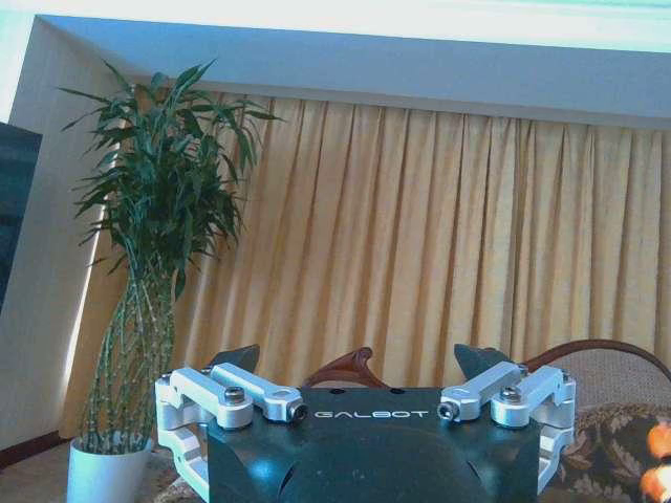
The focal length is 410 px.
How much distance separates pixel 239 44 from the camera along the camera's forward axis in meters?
2.036

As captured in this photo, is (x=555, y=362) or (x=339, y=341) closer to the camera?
(x=555, y=362)

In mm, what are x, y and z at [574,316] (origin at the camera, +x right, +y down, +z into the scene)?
(1347, 346, 2332)

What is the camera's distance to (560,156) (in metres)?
2.483

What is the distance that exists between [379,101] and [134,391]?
2090 millimetres

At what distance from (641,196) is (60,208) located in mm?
3349

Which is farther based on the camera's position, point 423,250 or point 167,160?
point 423,250

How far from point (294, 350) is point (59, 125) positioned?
1805 millimetres

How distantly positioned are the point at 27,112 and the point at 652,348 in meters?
3.487

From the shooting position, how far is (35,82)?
6.757 ft

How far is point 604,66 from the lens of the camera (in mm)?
1810

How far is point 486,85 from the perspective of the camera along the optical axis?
6.918 feet

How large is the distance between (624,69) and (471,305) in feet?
4.349

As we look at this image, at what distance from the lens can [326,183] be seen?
2.565 meters

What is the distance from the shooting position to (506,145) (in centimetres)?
246.5

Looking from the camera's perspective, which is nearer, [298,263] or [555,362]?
[555,362]

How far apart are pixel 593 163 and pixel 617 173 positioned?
0.456ft

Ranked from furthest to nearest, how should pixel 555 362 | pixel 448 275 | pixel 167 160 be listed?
pixel 448 275 → pixel 167 160 → pixel 555 362

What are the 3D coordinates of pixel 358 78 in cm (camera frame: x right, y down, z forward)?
(11.4, -95.9, 221.5)

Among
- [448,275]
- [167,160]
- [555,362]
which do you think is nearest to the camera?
[555,362]

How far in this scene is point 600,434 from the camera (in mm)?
1481

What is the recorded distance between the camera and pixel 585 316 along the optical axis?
90.99 inches

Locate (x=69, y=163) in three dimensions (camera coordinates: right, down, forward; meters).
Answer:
(-1.528, -0.528, 2.345)
